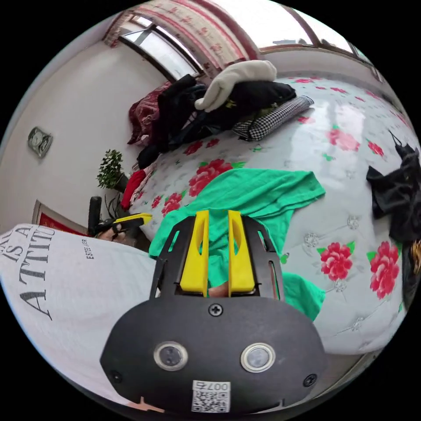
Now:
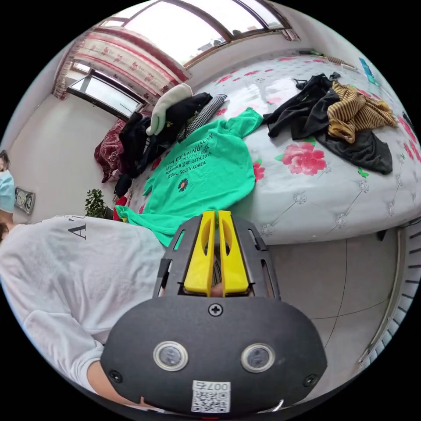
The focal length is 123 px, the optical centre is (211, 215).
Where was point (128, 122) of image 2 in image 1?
[175, 84]
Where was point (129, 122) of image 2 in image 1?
[177, 84]
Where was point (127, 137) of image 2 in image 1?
[169, 102]
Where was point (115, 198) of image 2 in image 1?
[135, 165]
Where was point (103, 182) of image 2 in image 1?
[129, 144]
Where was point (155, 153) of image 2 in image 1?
[196, 133]
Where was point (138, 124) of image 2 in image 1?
[187, 90]
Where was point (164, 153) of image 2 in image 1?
[208, 139]
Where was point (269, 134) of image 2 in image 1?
[376, 212]
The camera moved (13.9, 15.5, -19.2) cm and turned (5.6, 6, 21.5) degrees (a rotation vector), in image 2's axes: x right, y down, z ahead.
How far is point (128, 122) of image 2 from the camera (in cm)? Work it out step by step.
In image 1: (175, 84)
Lens distortion: too large to triangulate
Depth by eye ≈ 62.8 cm
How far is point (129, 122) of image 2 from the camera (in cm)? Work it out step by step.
In image 1: (177, 84)
Lens distortion: too large to triangulate
Depth by eye ≈ 63.1 cm
